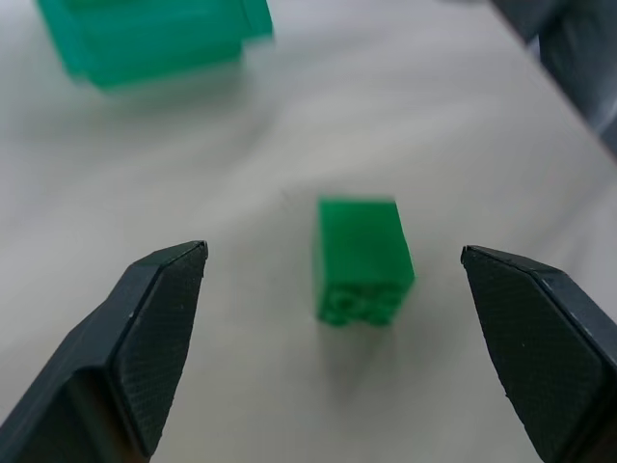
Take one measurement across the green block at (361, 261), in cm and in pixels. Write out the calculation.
Real size: about 3.0 cm
Edges: (322, 261), (412, 262)
Size in pixels = sqrt((412 - 322)^2 + (262 - 261)^2) = 90 px
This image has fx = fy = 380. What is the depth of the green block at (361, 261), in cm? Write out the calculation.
Depth = focal length * real size / size in pixels = 380 * 3.0 / 90 = 12.7 cm
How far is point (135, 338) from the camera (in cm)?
6.1
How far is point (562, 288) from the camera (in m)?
0.071
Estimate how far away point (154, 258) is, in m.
0.081
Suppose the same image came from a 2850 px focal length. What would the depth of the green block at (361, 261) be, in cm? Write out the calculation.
Depth = focal length * real size / size in pixels = 2850 * 3.0 / 90 = 95.0 cm
